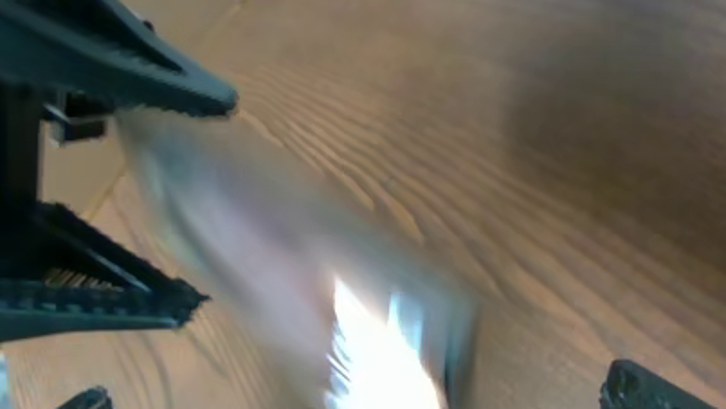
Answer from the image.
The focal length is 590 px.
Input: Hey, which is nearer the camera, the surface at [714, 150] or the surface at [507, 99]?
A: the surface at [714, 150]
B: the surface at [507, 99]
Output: A
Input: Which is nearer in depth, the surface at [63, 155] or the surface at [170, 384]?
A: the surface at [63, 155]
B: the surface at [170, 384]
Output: B
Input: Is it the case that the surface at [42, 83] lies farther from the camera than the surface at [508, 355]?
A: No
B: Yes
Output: A
